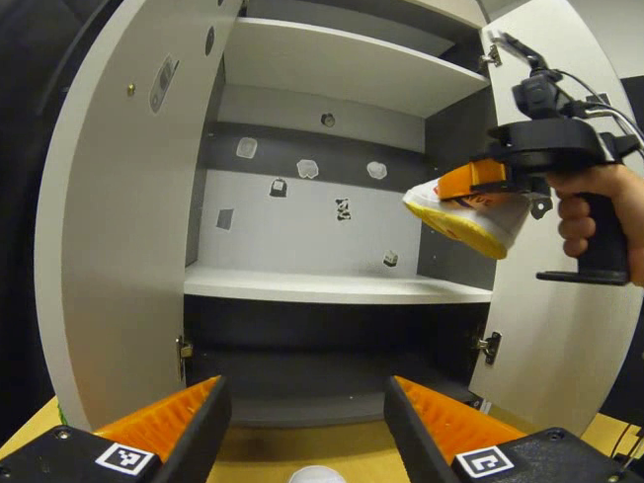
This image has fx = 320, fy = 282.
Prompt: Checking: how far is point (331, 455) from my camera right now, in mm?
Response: 374

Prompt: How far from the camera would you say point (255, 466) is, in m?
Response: 0.334

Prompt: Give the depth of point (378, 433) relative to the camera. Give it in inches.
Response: 17.1

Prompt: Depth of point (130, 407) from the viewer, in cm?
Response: 13.7

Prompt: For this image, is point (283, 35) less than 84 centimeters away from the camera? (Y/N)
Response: Y

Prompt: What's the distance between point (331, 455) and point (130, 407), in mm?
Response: 372

